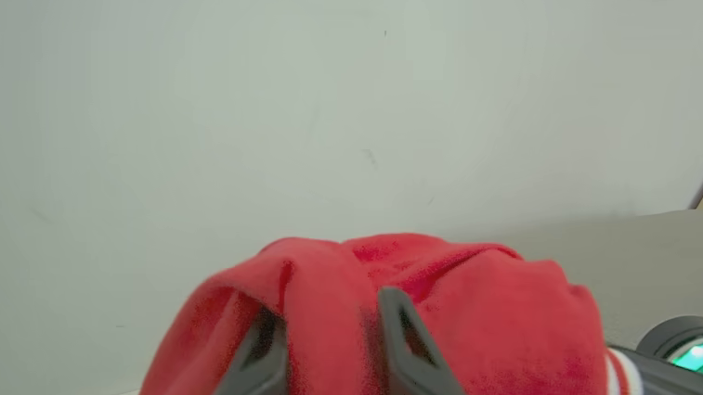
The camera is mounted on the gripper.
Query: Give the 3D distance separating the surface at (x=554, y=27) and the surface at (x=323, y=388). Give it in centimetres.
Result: Straight line: 86.8 cm.
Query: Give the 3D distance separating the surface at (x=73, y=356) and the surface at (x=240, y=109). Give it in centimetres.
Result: Straight line: 39.0 cm.
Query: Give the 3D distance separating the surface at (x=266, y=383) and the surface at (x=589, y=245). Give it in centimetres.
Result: Straight line: 79.6 cm.
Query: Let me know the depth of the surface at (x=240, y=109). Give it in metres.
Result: The surface at (x=240, y=109) sits about 0.561 m away.
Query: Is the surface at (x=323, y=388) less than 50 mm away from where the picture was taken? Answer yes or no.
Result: no
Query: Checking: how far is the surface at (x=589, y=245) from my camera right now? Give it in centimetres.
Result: That's 75.6 cm.
